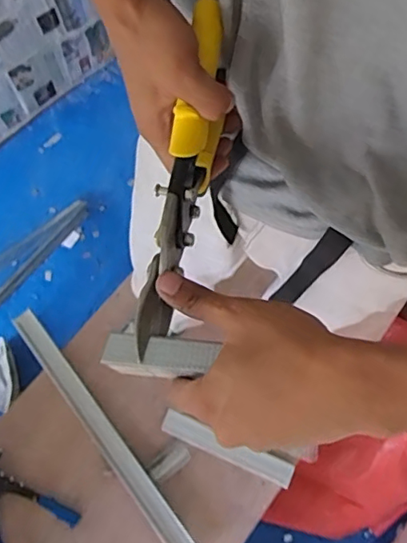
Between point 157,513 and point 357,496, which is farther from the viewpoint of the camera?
point 357,496

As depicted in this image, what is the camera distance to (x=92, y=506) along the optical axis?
4.201ft

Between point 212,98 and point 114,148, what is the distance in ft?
7.24

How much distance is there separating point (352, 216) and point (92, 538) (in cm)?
110.1

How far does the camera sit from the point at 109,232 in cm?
228.9

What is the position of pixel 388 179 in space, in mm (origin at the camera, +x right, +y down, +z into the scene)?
(130, -65, 372)

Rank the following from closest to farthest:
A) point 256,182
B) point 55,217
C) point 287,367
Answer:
1. point 287,367
2. point 256,182
3. point 55,217

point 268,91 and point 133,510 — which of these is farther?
point 133,510

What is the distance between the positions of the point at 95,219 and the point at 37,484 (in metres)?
1.25

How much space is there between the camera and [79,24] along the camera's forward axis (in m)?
2.26

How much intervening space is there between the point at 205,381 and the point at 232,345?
0.03m

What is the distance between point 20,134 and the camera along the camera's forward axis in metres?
2.45

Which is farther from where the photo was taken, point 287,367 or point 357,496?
point 357,496

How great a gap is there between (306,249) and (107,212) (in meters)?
1.92

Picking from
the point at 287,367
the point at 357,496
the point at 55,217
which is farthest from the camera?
the point at 55,217

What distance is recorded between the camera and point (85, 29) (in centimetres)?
230.4

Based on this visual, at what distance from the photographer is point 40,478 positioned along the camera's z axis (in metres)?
1.31

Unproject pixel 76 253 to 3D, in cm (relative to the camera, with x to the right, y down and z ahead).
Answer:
(-51.0, -7.7, 227.3)

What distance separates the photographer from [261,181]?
0.45 meters

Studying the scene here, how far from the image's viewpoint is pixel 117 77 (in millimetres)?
2576

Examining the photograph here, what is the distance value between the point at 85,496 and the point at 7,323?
1006 millimetres

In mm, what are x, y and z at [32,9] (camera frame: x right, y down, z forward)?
(-634, -972, 2011)

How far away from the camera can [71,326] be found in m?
2.13
